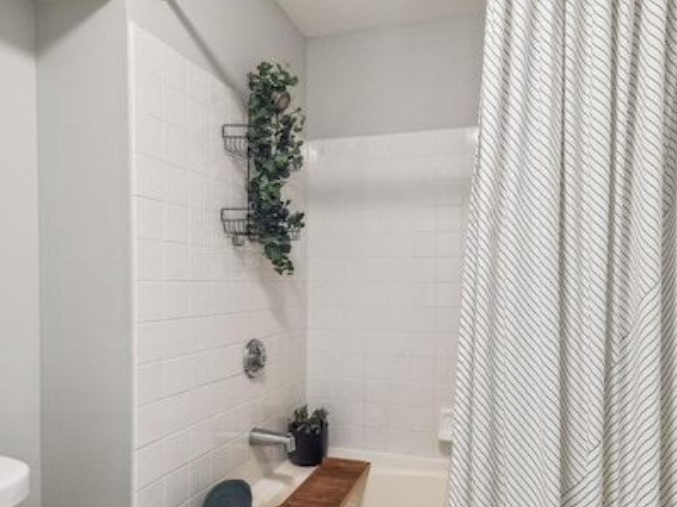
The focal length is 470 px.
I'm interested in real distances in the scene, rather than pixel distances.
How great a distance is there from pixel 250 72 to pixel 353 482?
1559 millimetres

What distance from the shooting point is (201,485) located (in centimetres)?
144

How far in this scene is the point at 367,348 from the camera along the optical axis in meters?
2.06

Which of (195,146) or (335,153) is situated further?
(335,153)

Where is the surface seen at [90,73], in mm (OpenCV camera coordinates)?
(-619, -453, 1258)

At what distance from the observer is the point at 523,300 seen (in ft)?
3.00

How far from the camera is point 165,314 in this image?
51.5 inches

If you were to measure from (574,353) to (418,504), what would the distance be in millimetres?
1279

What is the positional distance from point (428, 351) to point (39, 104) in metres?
1.55

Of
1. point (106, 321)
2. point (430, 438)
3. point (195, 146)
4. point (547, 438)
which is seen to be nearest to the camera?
point (547, 438)

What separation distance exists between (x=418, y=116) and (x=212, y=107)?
88 centimetres

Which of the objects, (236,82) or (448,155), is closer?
(236,82)

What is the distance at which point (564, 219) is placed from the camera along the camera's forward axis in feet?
2.96

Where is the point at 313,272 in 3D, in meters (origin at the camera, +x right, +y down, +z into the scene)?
(-0.11, 0.09, 2.16)

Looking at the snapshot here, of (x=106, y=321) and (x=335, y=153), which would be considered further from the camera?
(x=335, y=153)

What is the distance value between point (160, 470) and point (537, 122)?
1.26 meters

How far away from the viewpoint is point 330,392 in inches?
83.3

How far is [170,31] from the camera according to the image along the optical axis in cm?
137

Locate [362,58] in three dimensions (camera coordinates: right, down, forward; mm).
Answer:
(113, -860, 2100)

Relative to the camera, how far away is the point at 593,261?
836 millimetres

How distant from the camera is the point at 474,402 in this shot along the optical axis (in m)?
0.94

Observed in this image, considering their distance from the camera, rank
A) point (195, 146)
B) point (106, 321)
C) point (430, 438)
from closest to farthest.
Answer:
1. point (106, 321)
2. point (195, 146)
3. point (430, 438)

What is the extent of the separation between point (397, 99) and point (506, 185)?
3.99 feet
